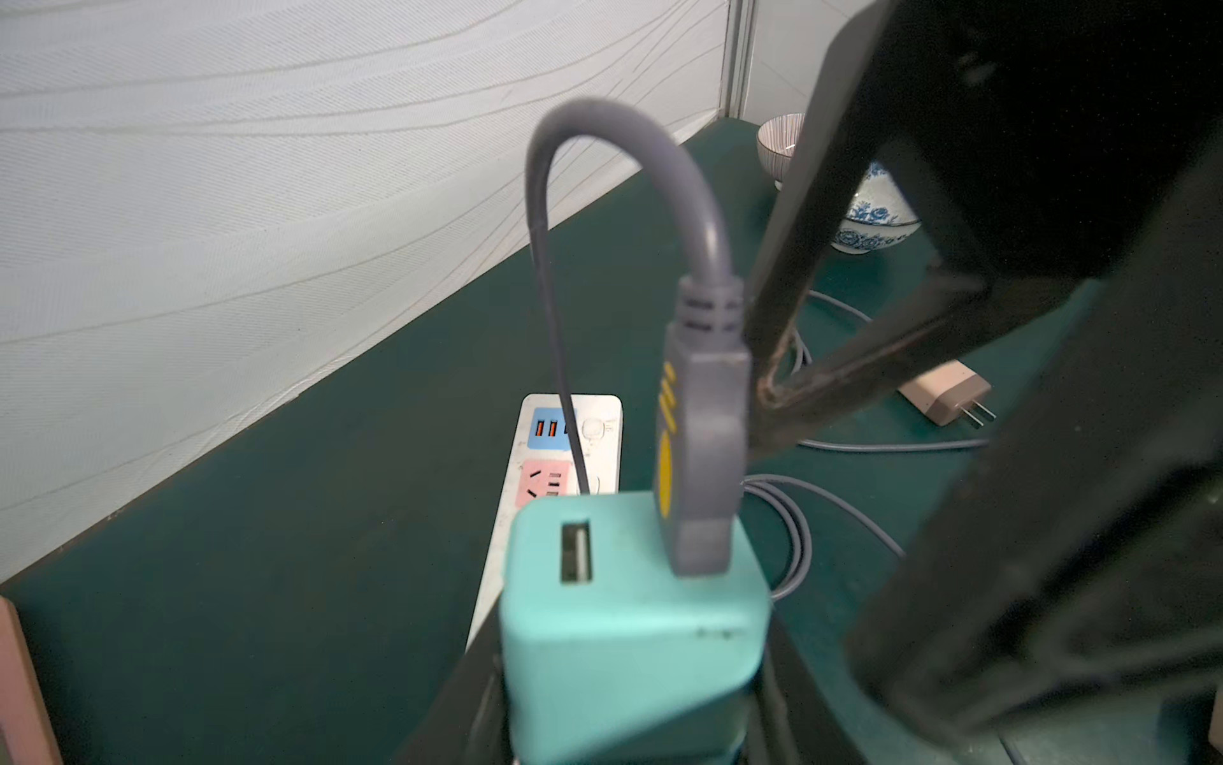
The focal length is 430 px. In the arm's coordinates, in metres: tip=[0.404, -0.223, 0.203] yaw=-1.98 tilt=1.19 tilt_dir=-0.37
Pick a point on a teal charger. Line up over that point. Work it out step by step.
Teal charger: pixel (628, 629)
Where the gripper would land: (605, 611)
Gap right in the picture ~ 0.007 m
Gap up in the picture ~ -0.012 m
Picture right, in the arm's axes = (cos(yaw), sin(yaw)) = (cos(-1.98), sin(-1.98)) = (-0.398, -0.917)
Picture up, in the arm's axes = (-sin(yaw), cos(yaw)) = (0.917, -0.398)
Move = gap right * picture right + gap up * picture up = 0.007 * (-0.398, -0.917) + (-0.012) * (0.917, -0.398) = (-0.014, -0.002) m
Target = tip + move = (0.404, -0.223) + (-0.014, -0.002) = (0.390, -0.225) m
Distance to move = sqrt((-0.014)**2 + (-0.002)**2) = 0.014 m
Lined up to begin with (within 0.02 m)? 0.014 < 0.02, so yes
